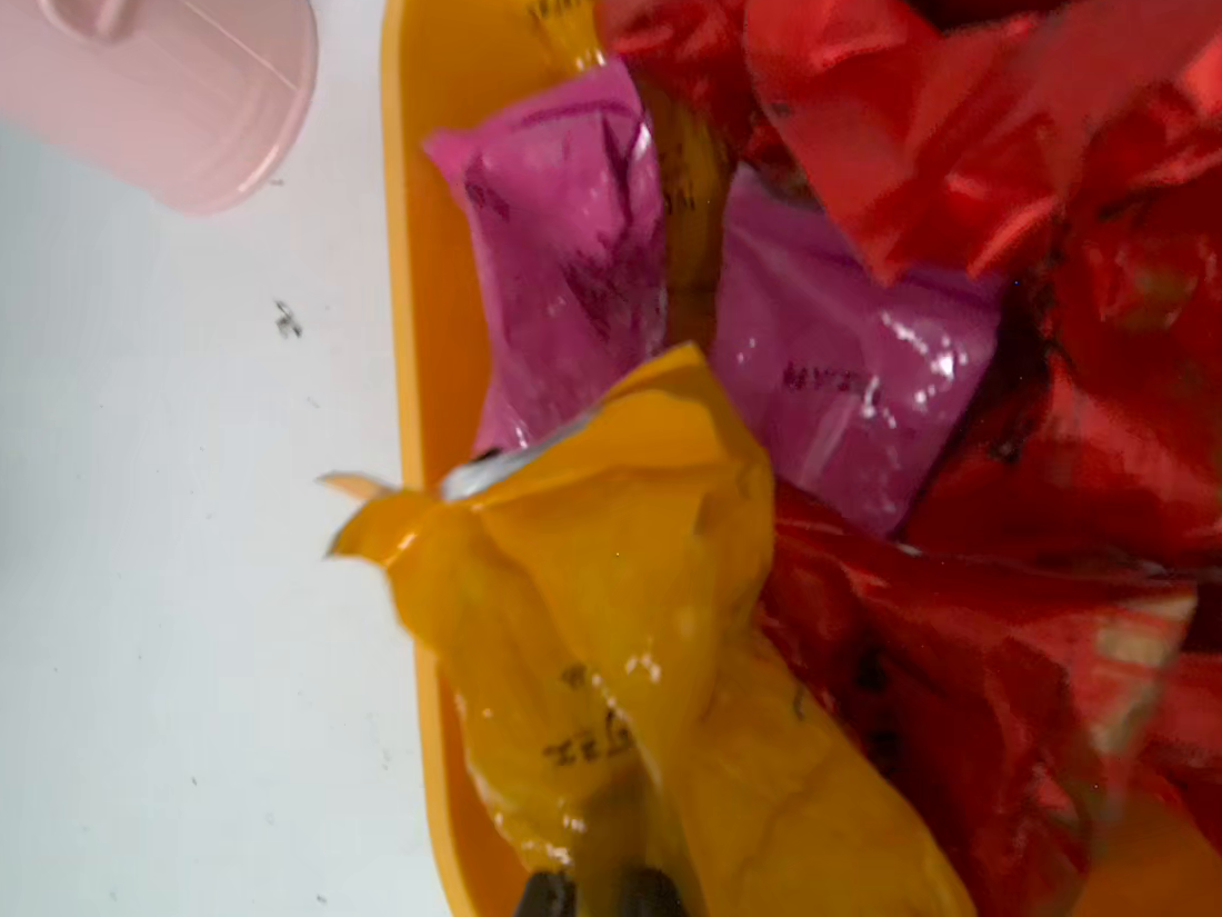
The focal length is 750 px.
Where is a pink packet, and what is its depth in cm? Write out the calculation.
Pixel: (556, 181)
Edges: (477, 269), (664, 238)
Apparent span = sqrt((664 - 477)^2 + (269 - 238)^2) = 190 px
Physical span ≈ 3.6 cm
Distance from the camera = focal length * physical span / apparent span = 750 * 3.6 / 190 = 14.2 cm
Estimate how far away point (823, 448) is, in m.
0.128
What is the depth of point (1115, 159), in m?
0.096
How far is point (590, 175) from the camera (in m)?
0.135
